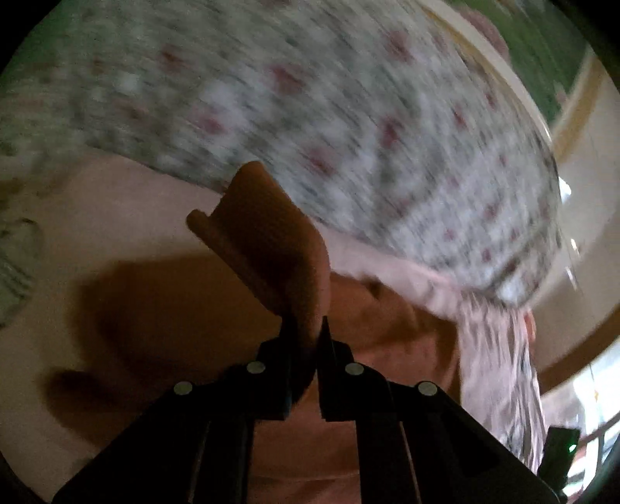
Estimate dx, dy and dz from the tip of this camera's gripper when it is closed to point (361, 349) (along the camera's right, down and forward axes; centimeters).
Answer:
(7.4, 8.1, 16.1)

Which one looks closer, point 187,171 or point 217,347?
point 217,347

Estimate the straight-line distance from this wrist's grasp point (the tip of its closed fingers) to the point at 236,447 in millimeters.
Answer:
87

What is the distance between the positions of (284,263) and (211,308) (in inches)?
6.16

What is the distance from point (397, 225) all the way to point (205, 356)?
0.34 meters

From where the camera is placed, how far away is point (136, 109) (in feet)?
0.74

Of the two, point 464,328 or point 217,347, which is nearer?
point 217,347

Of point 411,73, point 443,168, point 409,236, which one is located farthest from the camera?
point 409,236

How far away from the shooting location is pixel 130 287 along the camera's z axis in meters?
0.20

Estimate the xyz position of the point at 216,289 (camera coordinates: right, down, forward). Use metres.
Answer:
(-0.095, 0.030, 0.244)

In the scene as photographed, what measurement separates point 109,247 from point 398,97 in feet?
1.28

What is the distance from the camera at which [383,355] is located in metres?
0.30

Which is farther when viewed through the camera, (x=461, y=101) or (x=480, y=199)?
(x=480, y=199)

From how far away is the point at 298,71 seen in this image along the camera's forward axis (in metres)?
0.21

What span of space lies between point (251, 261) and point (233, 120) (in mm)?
235

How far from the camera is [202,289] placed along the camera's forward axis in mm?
236

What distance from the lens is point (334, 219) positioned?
1.234 ft

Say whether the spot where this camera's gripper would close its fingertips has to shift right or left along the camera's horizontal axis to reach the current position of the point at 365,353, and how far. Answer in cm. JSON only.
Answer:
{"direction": "right", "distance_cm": 7.9}

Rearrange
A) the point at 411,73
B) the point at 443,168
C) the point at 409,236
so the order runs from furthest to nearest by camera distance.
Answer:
1. the point at 409,236
2. the point at 443,168
3. the point at 411,73

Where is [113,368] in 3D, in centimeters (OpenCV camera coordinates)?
(-17.9, 10.0, 15.2)

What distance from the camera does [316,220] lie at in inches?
14.70

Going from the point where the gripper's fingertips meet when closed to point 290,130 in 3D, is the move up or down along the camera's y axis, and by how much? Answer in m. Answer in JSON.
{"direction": "up", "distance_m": 0.196}

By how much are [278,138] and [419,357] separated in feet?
1.22

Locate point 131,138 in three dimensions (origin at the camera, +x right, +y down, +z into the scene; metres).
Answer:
(-0.263, -0.185, 0.255)

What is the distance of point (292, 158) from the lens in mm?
299

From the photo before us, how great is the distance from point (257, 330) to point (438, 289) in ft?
1.29

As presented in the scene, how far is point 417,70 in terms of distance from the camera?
0.20 meters
